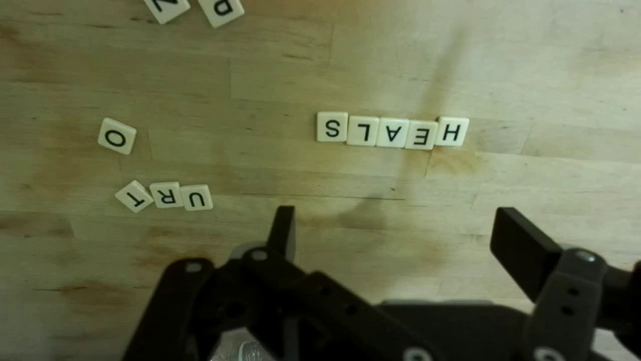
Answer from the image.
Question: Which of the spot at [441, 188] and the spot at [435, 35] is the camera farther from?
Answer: I'd go with the spot at [441, 188].

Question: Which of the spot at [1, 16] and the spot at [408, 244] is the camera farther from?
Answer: I'd go with the spot at [408, 244].

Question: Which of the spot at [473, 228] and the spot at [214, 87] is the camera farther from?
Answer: I'd go with the spot at [473, 228].

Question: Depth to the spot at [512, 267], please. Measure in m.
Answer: Roughly 0.143 m.

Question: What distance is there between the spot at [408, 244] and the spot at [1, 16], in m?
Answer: Estimated: 0.284 m.

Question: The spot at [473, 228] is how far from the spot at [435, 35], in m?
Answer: Roughly 0.149 m.

